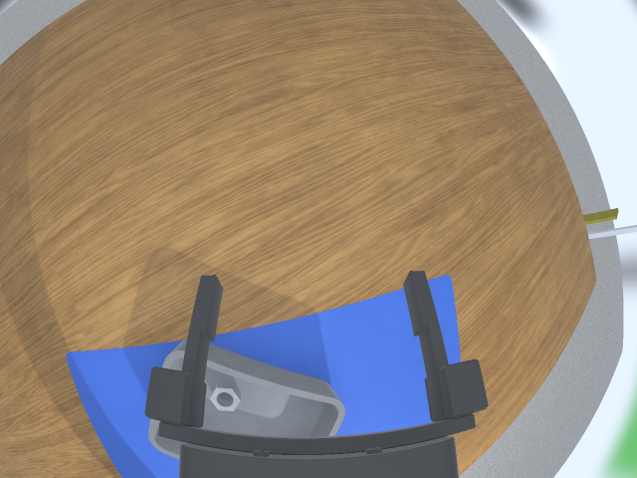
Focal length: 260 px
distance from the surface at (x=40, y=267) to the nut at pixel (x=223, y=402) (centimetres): 26.3
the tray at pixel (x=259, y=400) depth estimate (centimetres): 22.6
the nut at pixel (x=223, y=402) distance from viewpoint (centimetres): 21.2
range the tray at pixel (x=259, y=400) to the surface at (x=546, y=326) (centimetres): 49.4
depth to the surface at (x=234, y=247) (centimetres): 24.2
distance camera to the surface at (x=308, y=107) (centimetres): 27.5
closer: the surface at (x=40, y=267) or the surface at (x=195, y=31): surface at (x=40, y=267)
